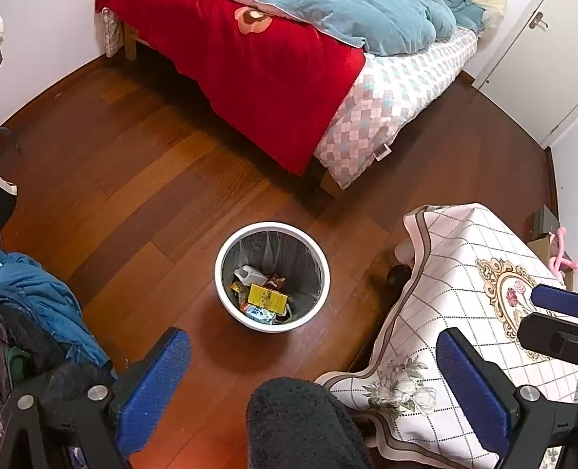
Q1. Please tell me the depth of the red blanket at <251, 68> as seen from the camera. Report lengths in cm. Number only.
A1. 80.7

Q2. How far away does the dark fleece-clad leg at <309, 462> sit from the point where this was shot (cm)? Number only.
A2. 27.9

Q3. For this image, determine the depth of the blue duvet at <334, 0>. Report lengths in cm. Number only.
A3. 66.1

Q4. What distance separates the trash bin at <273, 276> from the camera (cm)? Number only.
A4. 81.4

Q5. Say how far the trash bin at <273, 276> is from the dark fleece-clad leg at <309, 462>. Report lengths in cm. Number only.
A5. 56.1

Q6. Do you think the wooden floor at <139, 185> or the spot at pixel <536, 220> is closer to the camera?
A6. wooden floor at <139, 185>

